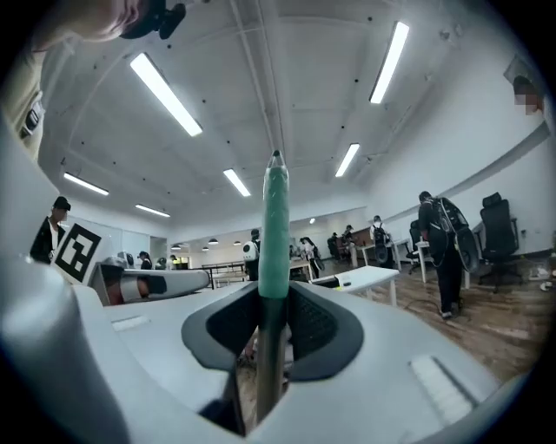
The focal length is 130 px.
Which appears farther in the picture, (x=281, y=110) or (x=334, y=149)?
(x=334, y=149)

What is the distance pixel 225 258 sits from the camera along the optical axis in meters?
4.799

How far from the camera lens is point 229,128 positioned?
7.601 ft

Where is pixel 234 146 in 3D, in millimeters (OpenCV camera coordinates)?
(-946, -1672, 2816)

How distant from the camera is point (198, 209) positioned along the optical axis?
4.776m

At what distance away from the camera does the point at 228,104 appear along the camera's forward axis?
1.810 metres

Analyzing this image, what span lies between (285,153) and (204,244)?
461.9cm

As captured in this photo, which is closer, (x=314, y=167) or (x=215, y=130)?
(x=215, y=130)

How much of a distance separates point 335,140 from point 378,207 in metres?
2.552

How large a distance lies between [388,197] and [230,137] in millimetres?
4425

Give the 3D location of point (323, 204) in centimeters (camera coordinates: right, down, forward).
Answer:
(171.9, -46.6, 439.1)

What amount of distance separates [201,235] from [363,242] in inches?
238.50

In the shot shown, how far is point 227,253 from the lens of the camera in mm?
4827

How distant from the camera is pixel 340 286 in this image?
1.043 metres

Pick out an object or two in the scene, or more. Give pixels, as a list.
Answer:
- handle [275, 227]

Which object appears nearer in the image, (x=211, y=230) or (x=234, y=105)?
(x=234, y=105)

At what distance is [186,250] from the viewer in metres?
4.943

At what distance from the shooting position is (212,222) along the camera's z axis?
15.052ft
